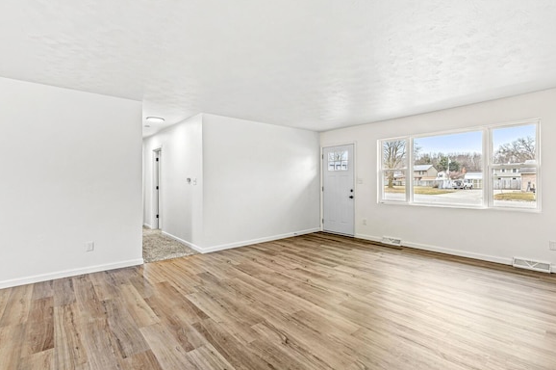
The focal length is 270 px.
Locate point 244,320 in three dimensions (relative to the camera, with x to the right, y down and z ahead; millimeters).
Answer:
(-300, 1250, 2563)

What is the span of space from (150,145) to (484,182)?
301 inches

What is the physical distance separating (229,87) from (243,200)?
2451 millimetres

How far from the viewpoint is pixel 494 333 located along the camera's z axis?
2214 mm

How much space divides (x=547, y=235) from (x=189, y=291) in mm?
4822

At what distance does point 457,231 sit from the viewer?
451 centimetres

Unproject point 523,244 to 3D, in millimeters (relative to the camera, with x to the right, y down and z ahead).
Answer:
(3582, 859, 3836)

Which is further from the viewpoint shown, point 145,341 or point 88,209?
point 88,209

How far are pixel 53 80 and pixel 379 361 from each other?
180 inches

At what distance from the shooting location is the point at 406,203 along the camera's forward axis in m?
5.20

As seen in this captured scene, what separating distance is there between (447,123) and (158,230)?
272 inches

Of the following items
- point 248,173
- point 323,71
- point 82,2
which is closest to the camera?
point 82,2

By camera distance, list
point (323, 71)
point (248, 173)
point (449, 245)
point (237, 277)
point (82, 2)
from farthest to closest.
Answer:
1. point (248, 173)
2. point (449, 245)
3. point (237, 277)
4. point (323, 71)
5. point (82, 2)

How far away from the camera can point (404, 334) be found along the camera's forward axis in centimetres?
225

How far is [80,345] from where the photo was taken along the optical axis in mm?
2231

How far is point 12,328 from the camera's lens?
2.52 meters

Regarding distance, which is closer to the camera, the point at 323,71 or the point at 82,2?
the point at 82,2

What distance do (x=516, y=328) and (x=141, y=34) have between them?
4069 millimetres

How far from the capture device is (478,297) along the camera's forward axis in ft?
9.55

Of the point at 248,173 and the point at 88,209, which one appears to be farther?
the point at 248,173

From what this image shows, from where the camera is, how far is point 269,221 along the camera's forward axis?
5921 millimetres

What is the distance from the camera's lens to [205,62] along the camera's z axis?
293 cm

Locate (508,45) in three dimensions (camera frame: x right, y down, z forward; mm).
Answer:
(2139, -1289, 2436)
